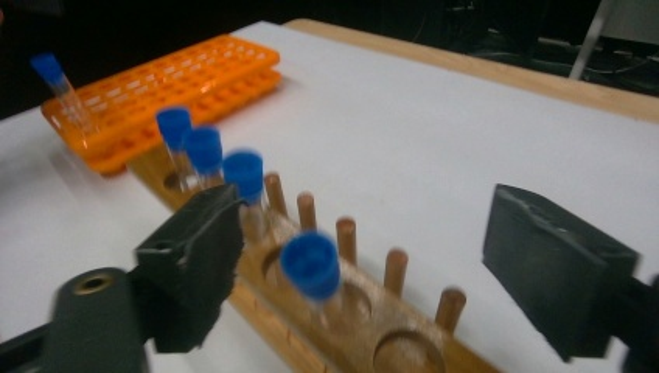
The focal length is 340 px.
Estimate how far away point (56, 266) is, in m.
0.262
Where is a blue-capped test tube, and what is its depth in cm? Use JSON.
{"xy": [44, 62], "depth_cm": 26.1}
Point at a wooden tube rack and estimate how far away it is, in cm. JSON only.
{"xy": [397, 342], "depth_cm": 11.8}
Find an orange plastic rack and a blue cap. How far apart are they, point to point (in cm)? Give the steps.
Orange plastic rack: pixel (213, 75), depth ~ 38.5 cm
Blue cap: pixel (310, 258), depth ~ 9.7 cm
Offset across the image ~ 19.4 cm
Depth offset = 38.5 - 9.7 = 28.8 cm
Distance = sqrt(offset across the image**2 + depth offset**2) = sqrt(19.4**2 + 28.8**2) = 34.7 cm
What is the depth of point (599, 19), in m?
1.314
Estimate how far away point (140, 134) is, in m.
0.340
